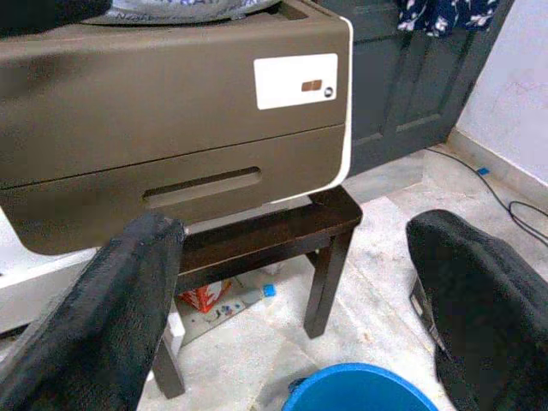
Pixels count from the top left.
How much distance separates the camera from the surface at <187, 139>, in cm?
35 cm.
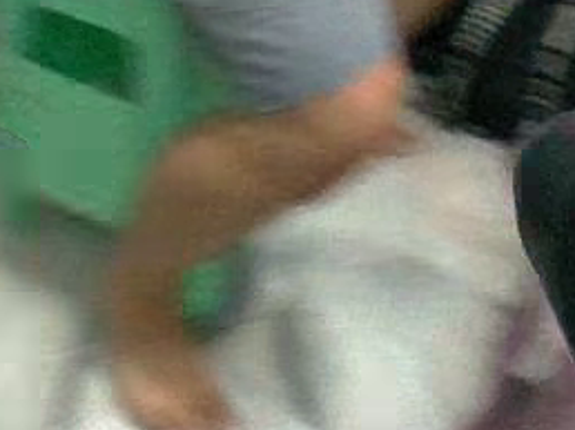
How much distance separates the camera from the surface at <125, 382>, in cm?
99 cm.
